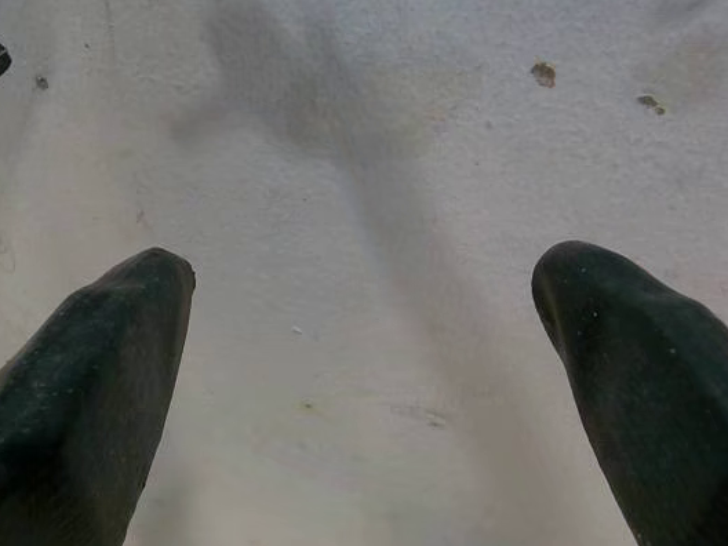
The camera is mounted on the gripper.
* **true distance point <221, 210> to point <116, 306> (cm):** 22.8
* **point <323, 196> depth from viewpoint (cm):** 26.7
* **distant one of point <662, 301>, point <221, 210>:** point <221, 210>
* **3D distance between point <662, 301> and point <323, 196> (cm):** 20.4
* **viewer distance to point <164, 261> (cm):** 9.2
